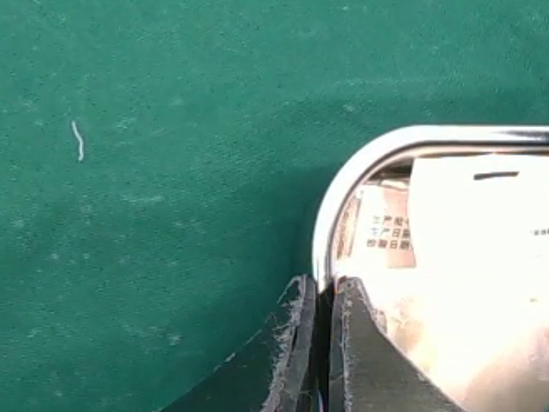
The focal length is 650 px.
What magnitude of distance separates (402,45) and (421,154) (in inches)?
2.09

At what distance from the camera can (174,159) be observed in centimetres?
17.8

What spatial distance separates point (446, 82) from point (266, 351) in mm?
127

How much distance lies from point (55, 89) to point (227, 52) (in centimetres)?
4.5

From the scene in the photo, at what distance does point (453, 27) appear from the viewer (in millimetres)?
199

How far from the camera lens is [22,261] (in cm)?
16.9

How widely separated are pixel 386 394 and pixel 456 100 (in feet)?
0.447

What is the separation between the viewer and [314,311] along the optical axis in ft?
0.399

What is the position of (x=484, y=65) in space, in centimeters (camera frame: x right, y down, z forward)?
(6.8, -4.5, 20.1)

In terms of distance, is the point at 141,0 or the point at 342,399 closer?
the point at 342,399

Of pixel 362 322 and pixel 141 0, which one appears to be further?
pixel 141 0

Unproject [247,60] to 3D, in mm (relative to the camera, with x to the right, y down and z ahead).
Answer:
(-7, -41, 184)

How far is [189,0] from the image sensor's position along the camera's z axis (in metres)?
0.180

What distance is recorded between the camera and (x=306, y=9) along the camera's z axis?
18.8cm

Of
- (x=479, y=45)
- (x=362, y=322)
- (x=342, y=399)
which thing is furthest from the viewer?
(x=479, y=45)

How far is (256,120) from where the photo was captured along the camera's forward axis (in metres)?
0.184

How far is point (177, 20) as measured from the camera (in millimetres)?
180
